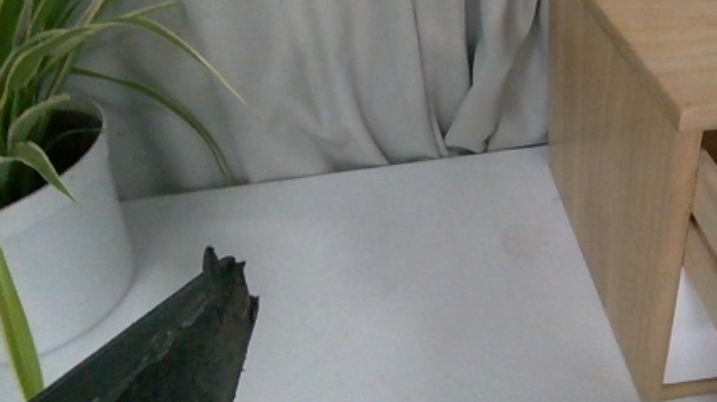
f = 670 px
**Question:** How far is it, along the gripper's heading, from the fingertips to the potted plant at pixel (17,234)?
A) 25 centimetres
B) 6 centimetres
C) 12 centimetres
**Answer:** A

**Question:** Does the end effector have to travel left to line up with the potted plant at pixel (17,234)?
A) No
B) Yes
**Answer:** B

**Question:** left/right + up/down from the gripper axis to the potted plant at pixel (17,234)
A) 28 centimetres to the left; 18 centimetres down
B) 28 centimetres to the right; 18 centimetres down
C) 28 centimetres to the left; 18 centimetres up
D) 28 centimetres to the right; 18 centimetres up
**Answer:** A

